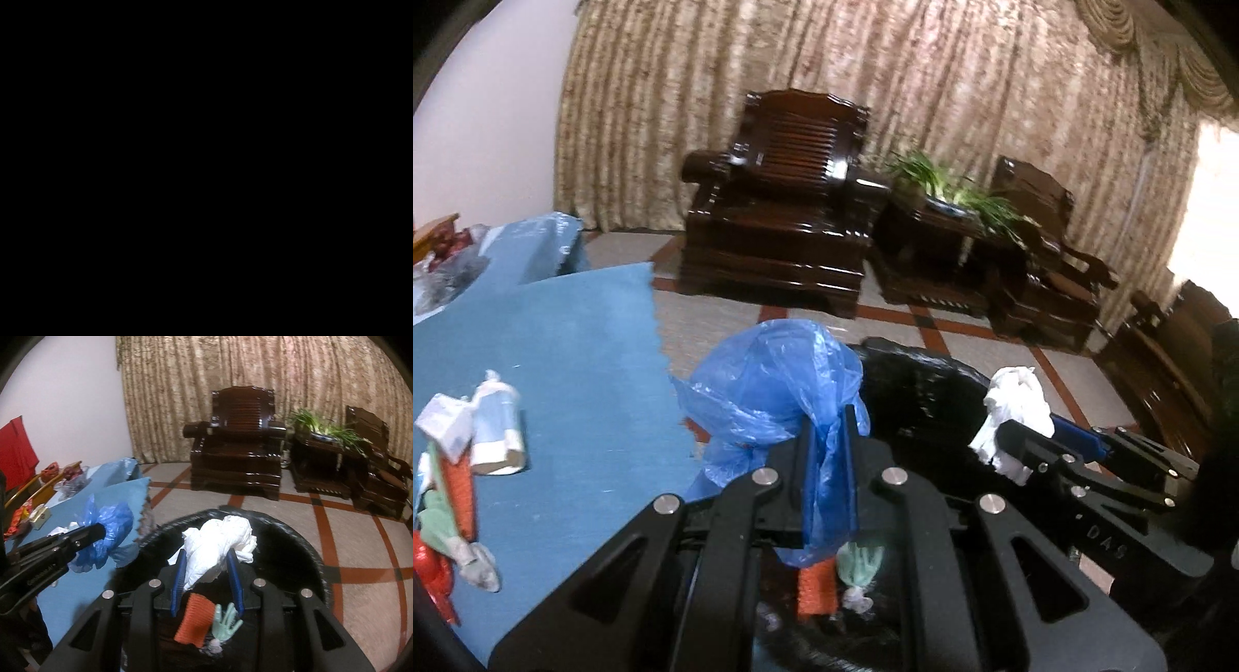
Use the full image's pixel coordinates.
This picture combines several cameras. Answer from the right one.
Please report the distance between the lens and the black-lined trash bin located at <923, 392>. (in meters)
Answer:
0.340 m
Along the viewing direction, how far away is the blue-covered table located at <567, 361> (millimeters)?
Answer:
269 mm
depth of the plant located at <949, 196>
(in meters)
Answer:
1.394 m
